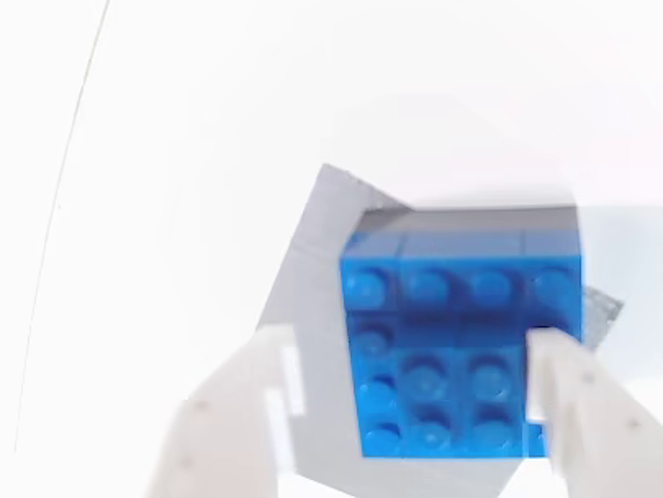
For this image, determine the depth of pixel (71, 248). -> 15.3 centimeters or so.
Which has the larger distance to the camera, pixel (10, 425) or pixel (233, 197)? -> Pixel (10, 425), it's more distant.
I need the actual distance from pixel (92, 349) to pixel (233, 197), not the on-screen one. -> About 4.5 centimeters.
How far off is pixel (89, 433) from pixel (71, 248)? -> Close to 4.0 centimeters.
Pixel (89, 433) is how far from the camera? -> Maybe 16.9 centimeters.
